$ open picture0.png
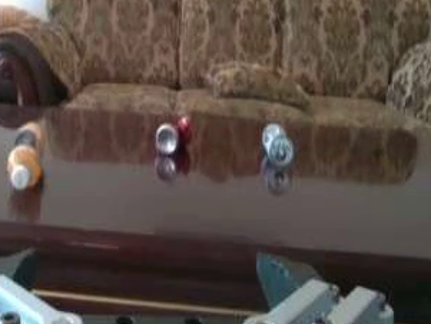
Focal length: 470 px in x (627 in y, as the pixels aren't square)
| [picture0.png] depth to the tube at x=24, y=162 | 79.9 cm |
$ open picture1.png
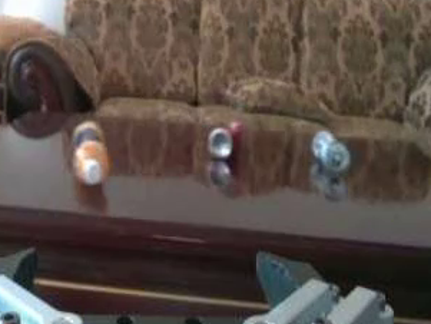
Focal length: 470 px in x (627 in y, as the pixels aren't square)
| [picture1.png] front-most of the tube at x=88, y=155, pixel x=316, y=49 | the tube at x=88, y=155 |
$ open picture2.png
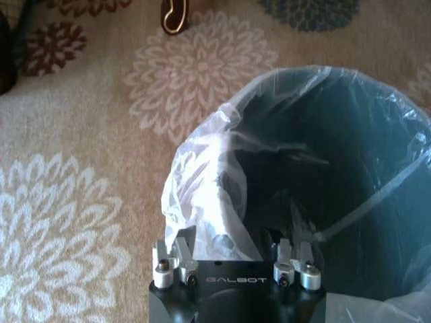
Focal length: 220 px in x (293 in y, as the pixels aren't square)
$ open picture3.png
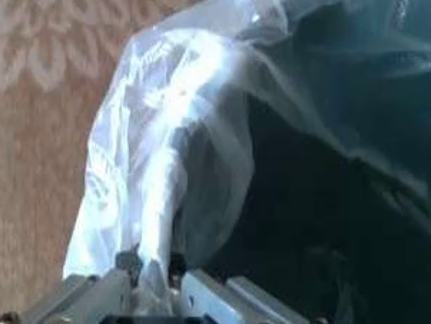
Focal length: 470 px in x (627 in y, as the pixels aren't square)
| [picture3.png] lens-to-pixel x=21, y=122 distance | 45.4 cm |
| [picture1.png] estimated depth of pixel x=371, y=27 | 258.3 cm |
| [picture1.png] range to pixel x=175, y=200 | 82.9 cm |
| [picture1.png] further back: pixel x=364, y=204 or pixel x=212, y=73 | pixel x=212, y=73 |
